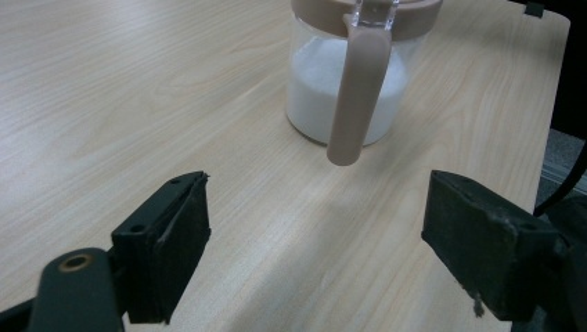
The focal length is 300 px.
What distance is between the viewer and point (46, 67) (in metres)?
0.242

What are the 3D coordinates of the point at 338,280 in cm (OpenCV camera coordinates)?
(2.2, 5.5, 14.5)

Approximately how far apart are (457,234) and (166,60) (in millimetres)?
263

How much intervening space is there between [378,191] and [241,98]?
0.409 ft

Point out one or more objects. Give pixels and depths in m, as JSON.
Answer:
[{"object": "jar", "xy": [346, 89], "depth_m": 0.133}]

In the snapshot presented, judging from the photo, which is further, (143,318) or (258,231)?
(258,231)

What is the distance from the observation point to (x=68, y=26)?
0.943 ft

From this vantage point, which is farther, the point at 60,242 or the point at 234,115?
the point at 234,115

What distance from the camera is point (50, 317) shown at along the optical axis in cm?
5.0

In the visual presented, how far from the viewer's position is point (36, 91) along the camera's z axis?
22.1 centimetres

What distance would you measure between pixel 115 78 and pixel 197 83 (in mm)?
65

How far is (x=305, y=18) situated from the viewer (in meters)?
0.154

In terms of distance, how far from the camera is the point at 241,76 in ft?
0.828

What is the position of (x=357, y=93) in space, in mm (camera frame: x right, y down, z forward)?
(28, -32, 132)

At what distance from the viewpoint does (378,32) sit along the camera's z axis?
0.403 ft

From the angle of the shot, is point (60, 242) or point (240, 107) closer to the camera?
point (60, 242)

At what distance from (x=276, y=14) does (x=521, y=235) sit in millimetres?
341

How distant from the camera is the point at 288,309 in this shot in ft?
0.441
